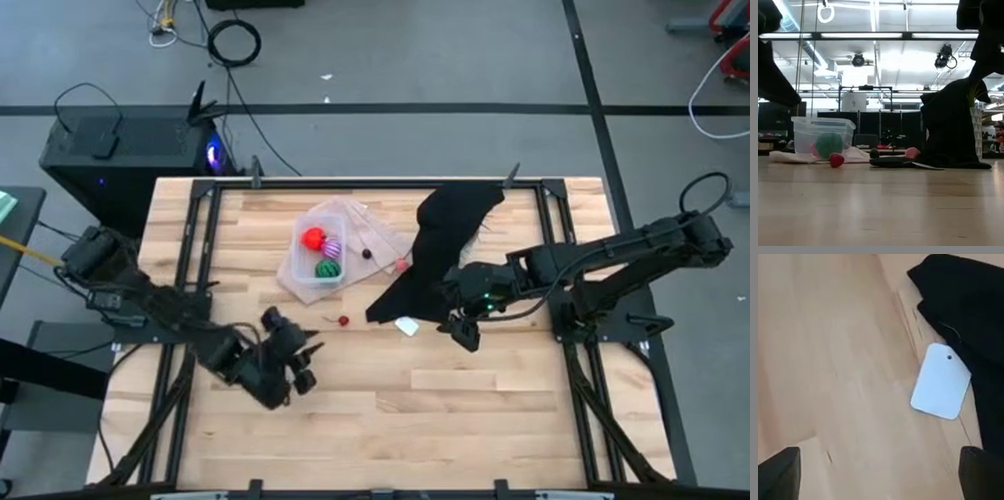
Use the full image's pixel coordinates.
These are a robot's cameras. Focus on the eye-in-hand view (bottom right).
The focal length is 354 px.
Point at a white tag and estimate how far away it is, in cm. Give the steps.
Location: (939, 381)
Edge pixels: (931, 415), (953, 349)
Size in the image = sqrt((953 - 931)^2 + (415 - 349)^2) = 70 px
Physical size: about 5.1 cm
Depth = focal length * physical size / size in the image = 354 * 5.1 / 70 = 25.8 cm
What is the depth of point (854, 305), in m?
0.30
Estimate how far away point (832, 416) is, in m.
0.28
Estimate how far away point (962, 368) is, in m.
0.26
